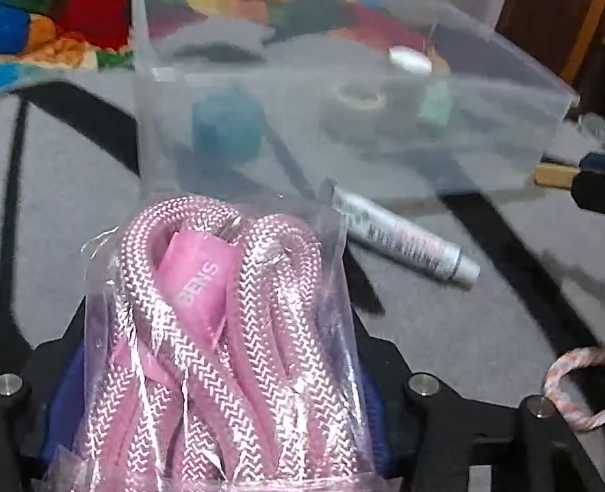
- camera range to point (60,238): 15.9 cm.
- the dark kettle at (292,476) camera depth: Not visible.
- bin in frame: Yes.
- pixel of the blue roll: (226,123)
- point (187,370) ↔ point (364,286) distance: 10.7 cm.
